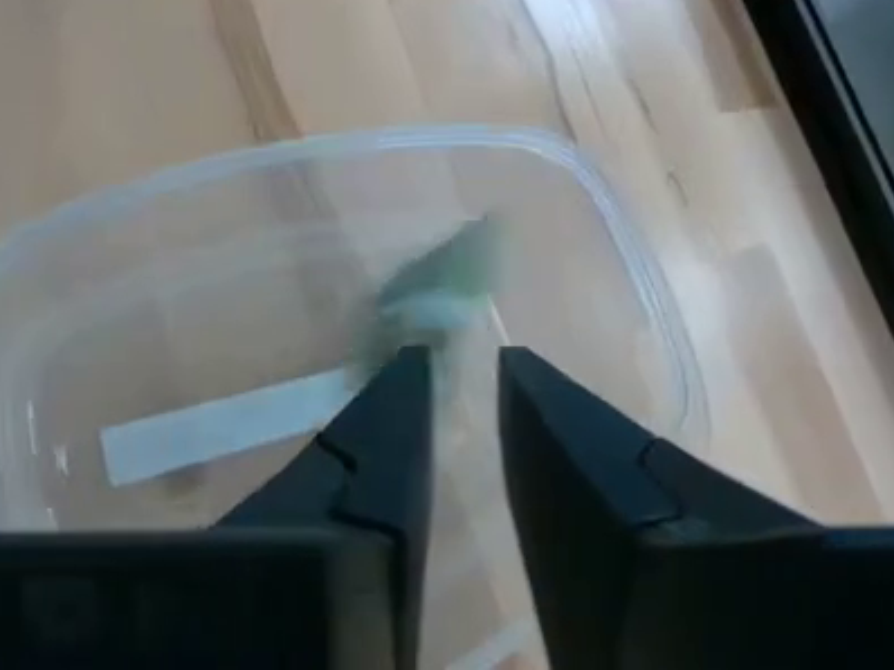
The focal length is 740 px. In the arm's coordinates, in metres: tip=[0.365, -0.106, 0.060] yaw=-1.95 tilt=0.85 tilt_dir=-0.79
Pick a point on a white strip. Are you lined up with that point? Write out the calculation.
White strip: at (225, 426)
Where the gripper would land, going straight down: (327, 451)
Offset right in the image ~ -0.024 m
Offset up in the image ~ 0.003 m
Image right, in the arm's axes = (cos(yaw), sin(yaw)) = (cos(-1.95), sin(-1.95)) = (-0.370, -0.929)
Image up, in the arm's axes = (-sin(yaw), cos(yaw)) = (0.929, -0.370)
Move = offset right * image right + offset up * image up = -0.024 * (-0.370, -0.929) + 0.003 * (0.929, -0.370) = (0.012, 0.021) m
Target = tip + move = (0.365, -0.106) + (0.012, 0.021) = (0.377, -0.085) m
Length of the move = sqrt(0.012**2 + 0.021**2) = 0.024 m
Lined up (within 0.02 m)? 0.024 >= 0.02, so no
